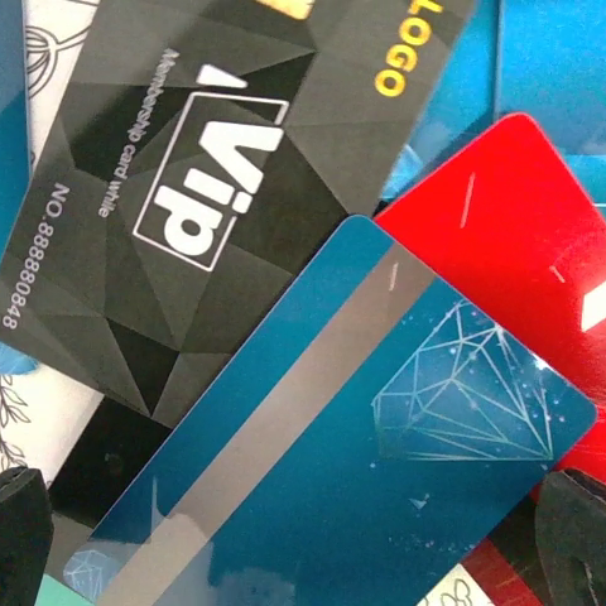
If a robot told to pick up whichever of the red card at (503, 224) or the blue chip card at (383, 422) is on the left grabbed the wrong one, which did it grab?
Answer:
the red card
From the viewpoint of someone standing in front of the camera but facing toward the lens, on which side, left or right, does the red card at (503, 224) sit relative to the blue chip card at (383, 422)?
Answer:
left
